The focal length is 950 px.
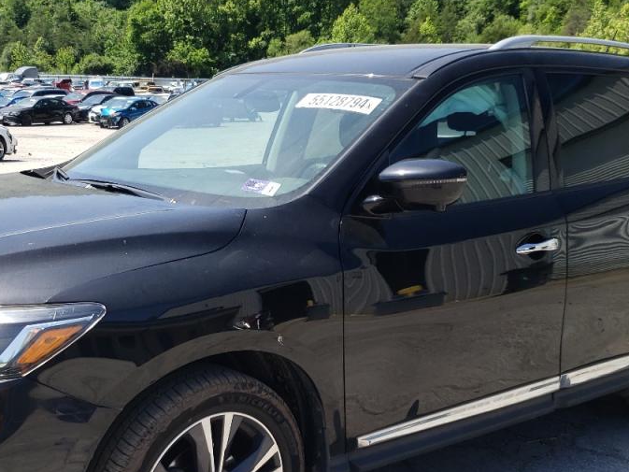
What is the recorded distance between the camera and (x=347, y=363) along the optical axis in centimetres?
305

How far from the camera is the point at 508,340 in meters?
3.57

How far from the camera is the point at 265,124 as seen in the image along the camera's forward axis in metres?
3.71

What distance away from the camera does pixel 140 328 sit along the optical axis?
2.55m

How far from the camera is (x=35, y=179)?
3737 millimetres

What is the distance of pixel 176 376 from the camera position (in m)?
2.69

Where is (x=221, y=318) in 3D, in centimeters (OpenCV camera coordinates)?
(-27, 24, 272)

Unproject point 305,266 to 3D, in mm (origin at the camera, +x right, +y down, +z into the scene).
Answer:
(-30, 96, 2949)

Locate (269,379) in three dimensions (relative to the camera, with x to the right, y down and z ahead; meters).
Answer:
(-0.14, 0.46, 3.01)

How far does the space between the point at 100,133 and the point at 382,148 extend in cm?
3552

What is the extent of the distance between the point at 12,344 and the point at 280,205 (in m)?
1.00

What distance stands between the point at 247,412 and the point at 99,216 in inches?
29.8

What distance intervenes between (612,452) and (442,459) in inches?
31.6

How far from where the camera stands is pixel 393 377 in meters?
3.21

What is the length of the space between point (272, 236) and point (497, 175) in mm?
1093

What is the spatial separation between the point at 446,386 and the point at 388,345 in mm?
370

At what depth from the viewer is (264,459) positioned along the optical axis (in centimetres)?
290

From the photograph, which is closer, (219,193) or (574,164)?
(219,193)

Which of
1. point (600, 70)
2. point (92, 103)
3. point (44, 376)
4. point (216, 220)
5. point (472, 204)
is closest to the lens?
point (44, 376)

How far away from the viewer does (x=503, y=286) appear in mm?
3509

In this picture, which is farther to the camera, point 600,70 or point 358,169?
point 600,70

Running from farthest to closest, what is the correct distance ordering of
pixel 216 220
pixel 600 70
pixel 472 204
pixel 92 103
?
pixel 92 103
pixel 600 70
pixel 472 204
pixel 216 220
